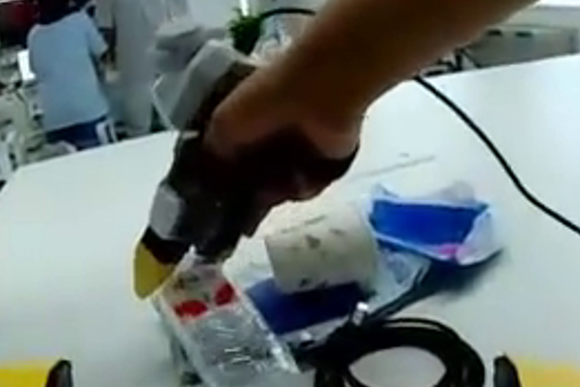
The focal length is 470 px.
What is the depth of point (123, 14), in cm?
256.2
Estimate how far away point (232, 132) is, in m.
0.277
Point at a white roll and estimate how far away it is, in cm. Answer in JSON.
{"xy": [330, 250], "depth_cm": 36.7}
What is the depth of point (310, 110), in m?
0.254
